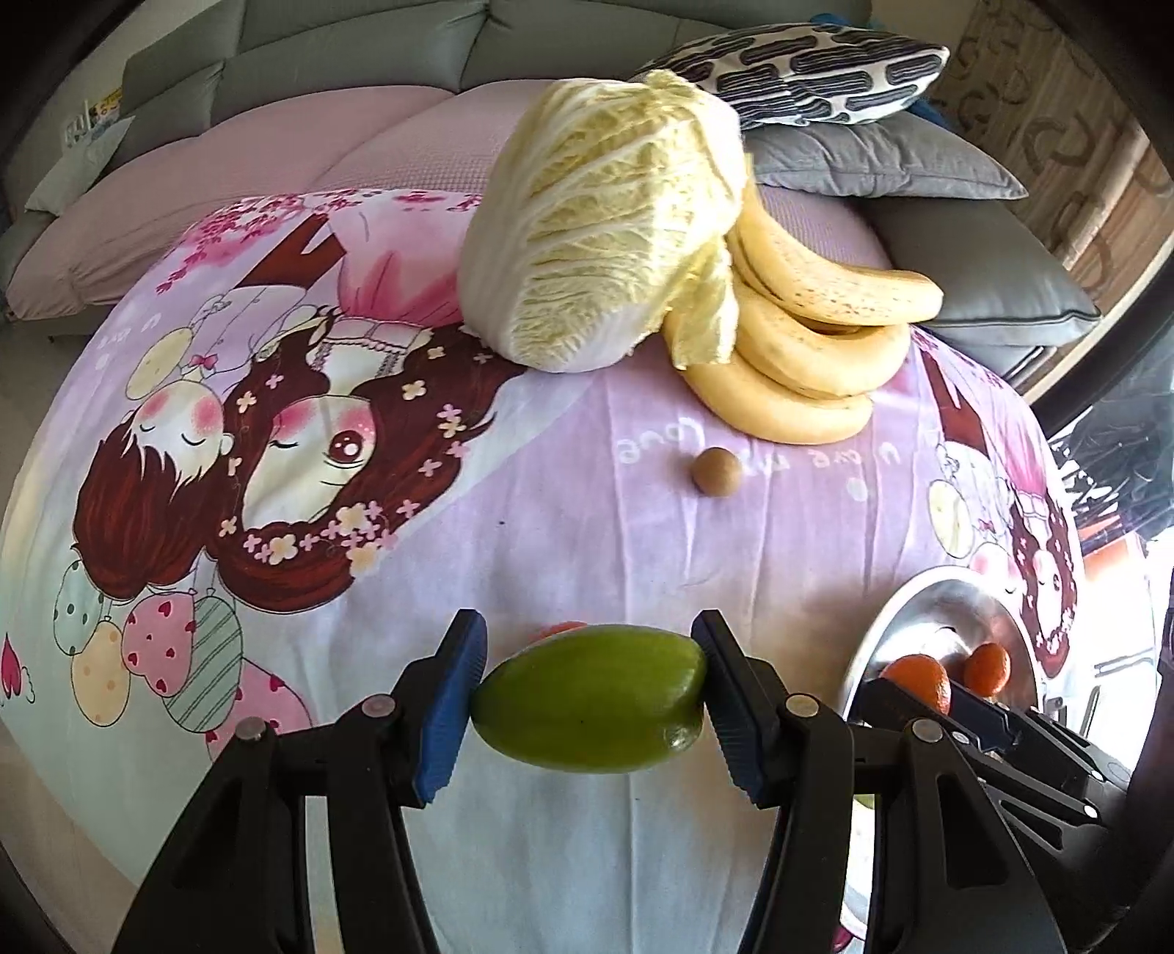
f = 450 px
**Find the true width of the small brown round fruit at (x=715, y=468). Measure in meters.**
0.026 meters

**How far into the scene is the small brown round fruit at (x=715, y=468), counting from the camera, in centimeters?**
21.8 centimeters

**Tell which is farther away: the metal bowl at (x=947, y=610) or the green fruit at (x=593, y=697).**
the metal bowl

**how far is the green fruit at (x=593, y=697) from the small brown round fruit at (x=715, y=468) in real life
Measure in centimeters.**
15.7 centimeters

